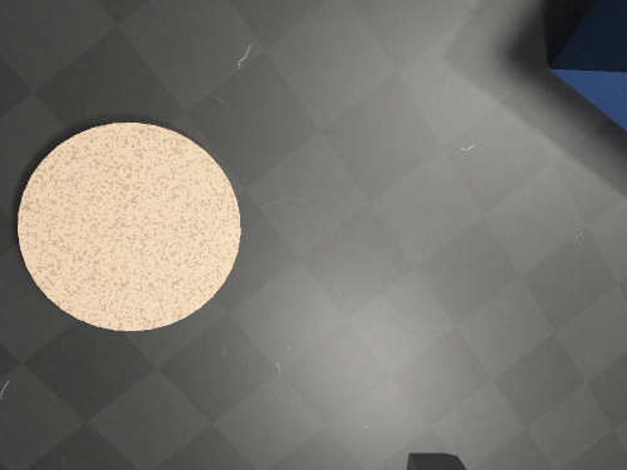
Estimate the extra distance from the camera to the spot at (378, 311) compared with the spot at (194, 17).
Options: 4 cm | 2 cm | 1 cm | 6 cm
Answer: 6 cm
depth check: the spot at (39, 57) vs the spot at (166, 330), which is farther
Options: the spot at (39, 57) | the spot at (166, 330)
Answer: the spot at (166, 330)
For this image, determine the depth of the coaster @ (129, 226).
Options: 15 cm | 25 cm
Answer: 25 cm
